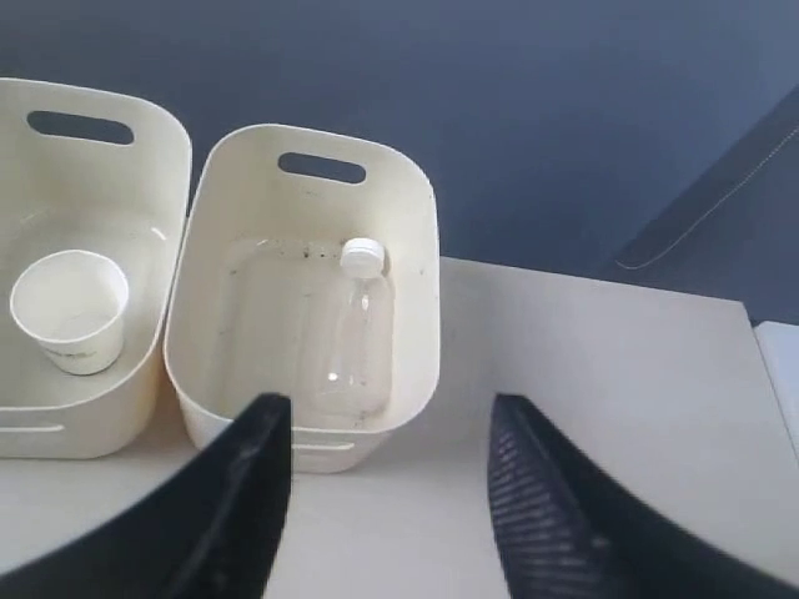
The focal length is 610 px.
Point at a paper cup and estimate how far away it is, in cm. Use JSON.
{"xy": [70, 296], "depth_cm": 49.3}
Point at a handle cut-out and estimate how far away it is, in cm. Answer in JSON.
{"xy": [48, 124], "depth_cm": 50.0}
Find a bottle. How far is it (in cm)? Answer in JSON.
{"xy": [345, 355], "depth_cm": 55.2}
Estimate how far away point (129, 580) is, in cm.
6.0
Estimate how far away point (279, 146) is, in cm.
50.2
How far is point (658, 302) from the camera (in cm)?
68.6
